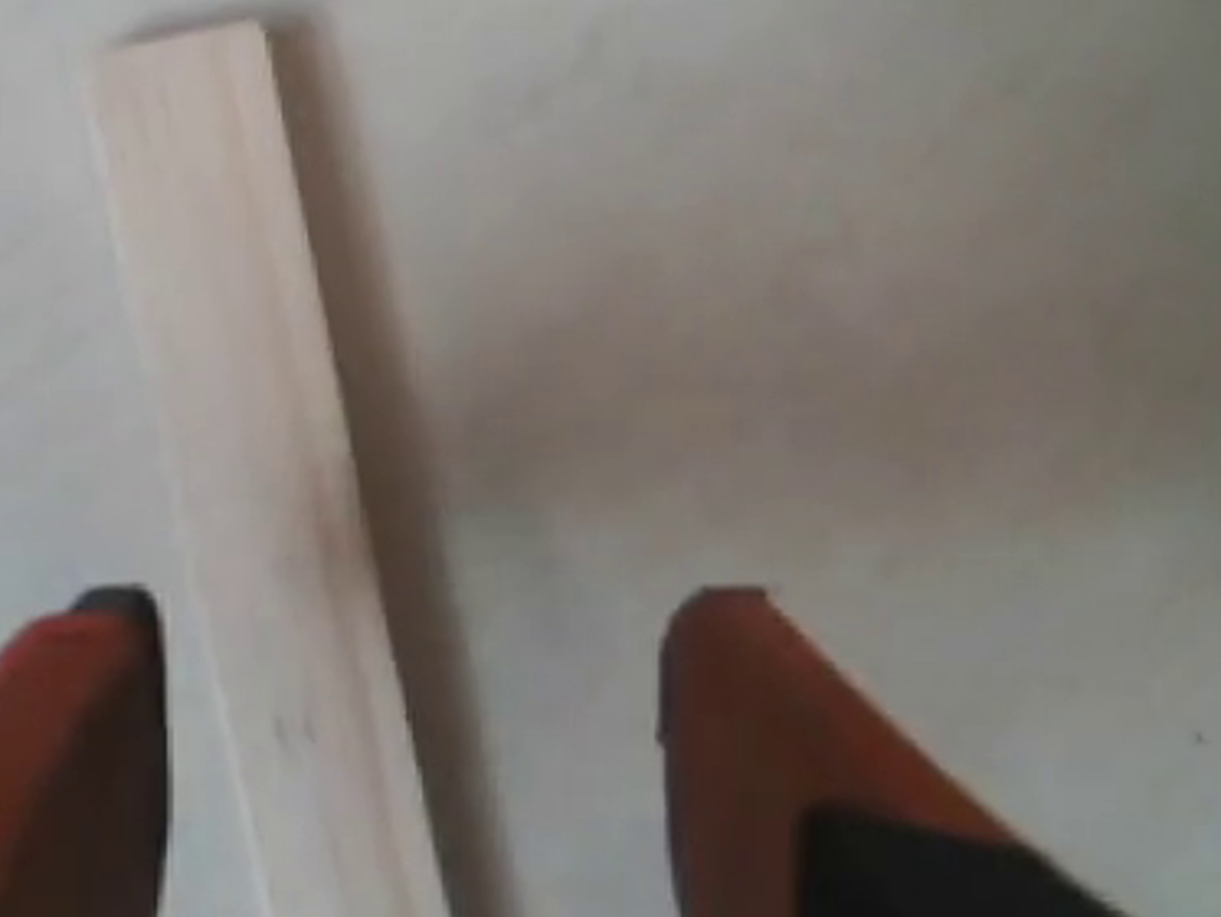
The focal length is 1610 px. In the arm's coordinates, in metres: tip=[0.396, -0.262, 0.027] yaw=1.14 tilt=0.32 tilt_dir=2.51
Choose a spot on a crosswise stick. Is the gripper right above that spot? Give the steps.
Crosswise stick: at (207, 217)
Going straight down, the gripper lands at: (403, 591)
Gap right in the image ≈ -0.019 m
Gap up in the image ≈ 0.036 m
Image right, in the arm's axes = (cos(yaw), sin(yaw)) = (cos(1.14), sin(1.14)) = (0.418, 0.909)
Image up, in the arm's axes = (-sin(yaw), cos(yaw)) = (-0.909, 0.418)
Move = gap right × image right + gap up × image up = -0.019 × (0.418, 0.909) + 0.036 × (-0.909, 0.418) = (-0.041, -0.002) m
Goal = tip + move = (0.396, -0.262) + (-0.041, -0.002) = (0.355, -0.264) m
Length of the move = √((-0.041)² + (-0.002)²) = 0.041 m
Lined up (within 0.02 m)? 0.041 ≥ 0.02, so no
